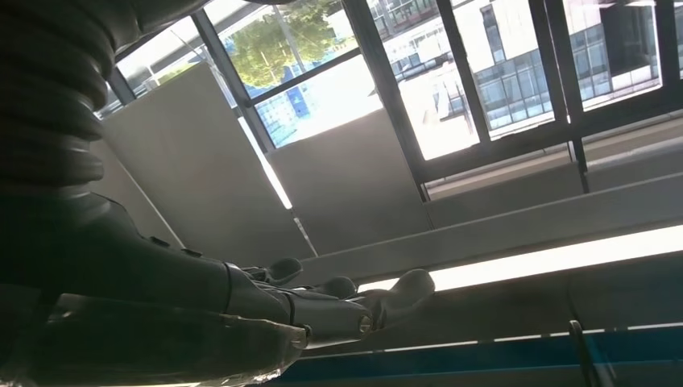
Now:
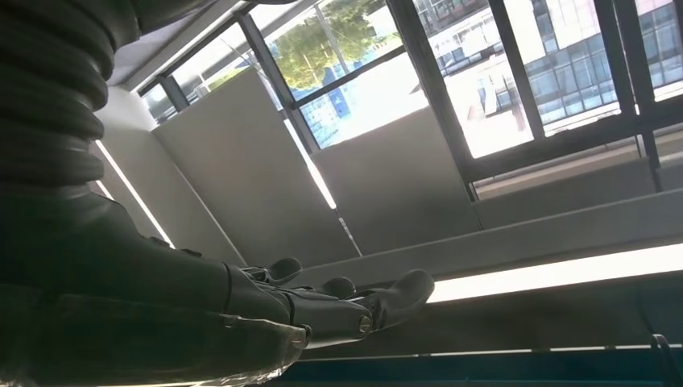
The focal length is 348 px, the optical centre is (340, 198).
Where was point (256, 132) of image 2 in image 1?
[210, 129]
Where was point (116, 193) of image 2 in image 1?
hidden
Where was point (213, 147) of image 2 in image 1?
[163, 143]
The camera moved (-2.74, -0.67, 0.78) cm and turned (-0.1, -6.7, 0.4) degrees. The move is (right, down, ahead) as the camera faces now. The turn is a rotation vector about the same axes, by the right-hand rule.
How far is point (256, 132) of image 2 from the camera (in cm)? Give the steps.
Match in image 1: (210, 129)
Lens distortion: small
Without the rotation = (210, 129) rotated by (0.1, 6.7, -0.4) degrees = (254, 132)
Parallax in x = 254 − 256 = -2 px, too small to triangulate
Depth by eye ≈ 366.6 cm
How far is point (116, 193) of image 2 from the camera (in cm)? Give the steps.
Match in image 1: hidden, so can't triangulate
Depth by eye ≈ 341.2 cm
